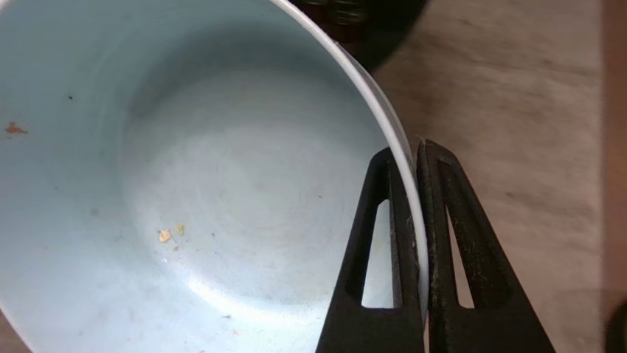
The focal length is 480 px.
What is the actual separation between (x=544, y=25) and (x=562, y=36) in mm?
67

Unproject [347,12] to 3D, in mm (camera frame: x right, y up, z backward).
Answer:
(48, 224, -649)

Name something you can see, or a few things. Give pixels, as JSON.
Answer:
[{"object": "emptied dish", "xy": [144, 204]}]

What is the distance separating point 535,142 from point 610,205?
0.213 metres

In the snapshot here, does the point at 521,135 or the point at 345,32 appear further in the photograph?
the point at 521,135

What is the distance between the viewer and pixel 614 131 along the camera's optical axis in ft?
3.515

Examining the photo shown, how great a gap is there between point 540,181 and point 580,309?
29.1 centimetres

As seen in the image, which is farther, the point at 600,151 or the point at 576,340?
the point at 600,151

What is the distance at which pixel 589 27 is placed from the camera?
131.2 centimetres

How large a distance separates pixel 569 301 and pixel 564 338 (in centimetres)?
7.6

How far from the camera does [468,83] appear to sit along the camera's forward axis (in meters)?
1.192

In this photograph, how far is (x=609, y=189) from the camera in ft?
3.177

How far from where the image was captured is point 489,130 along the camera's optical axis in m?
1.086

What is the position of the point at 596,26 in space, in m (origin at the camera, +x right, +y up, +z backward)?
(0.837, 0.445, -1.310)

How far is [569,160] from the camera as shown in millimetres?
1013

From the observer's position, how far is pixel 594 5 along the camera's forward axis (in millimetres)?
1379

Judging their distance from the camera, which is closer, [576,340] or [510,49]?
[576,340]

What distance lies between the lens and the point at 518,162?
3.338ft
